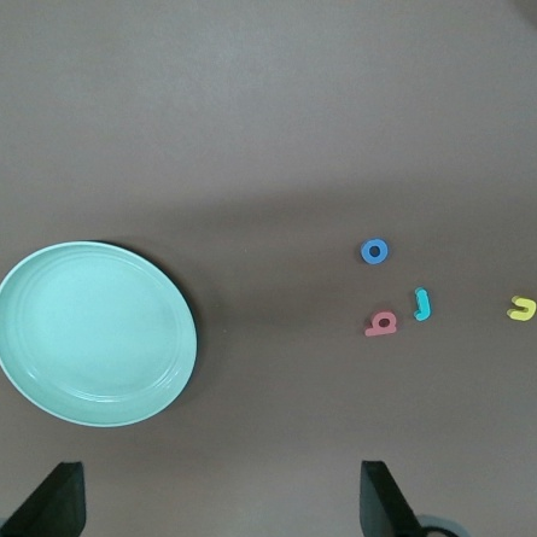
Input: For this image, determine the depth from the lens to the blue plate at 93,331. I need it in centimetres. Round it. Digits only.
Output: 47
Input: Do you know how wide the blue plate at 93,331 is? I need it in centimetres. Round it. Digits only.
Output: 20
